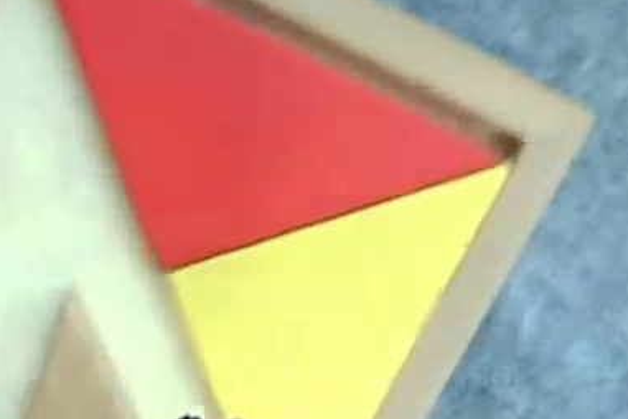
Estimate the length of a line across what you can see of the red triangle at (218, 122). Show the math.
True size ~ 4.4 cm
Edges: (153, 247), (266, 33)
Apparent size = sqrt((266 - 153)**2 + (247 - 33)**2) = 242 px
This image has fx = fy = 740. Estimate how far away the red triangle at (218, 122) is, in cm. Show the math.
Depth = focal length * true size / apparent size = 740 * 4.4 / 242 = 13.5 cm
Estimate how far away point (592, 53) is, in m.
0.141
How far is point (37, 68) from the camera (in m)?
0.141
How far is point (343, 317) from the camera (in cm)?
14.3
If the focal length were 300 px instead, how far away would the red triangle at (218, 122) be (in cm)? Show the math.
Depth = focal length * true size / apparent size = 300 * 4.4 / 242 = 5.5 cm
